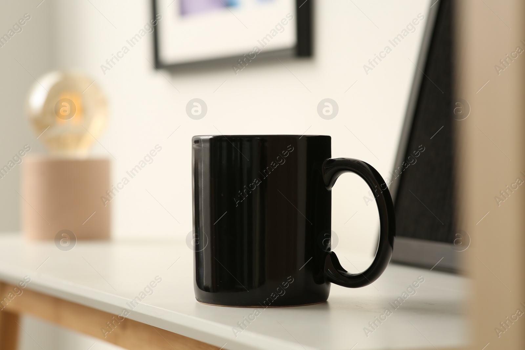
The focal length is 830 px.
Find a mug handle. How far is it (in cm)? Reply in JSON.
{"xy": [384, 220], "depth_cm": 47.1}
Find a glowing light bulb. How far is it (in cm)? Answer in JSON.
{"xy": [67, 112], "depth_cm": 89.2}
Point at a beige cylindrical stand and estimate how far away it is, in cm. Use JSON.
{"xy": [65, 197], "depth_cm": 86.2}
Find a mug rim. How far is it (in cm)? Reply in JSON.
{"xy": [259, 136], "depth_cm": 47.6}
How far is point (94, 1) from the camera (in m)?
1.165
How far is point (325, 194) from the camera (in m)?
0.494
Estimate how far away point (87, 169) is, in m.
0.871
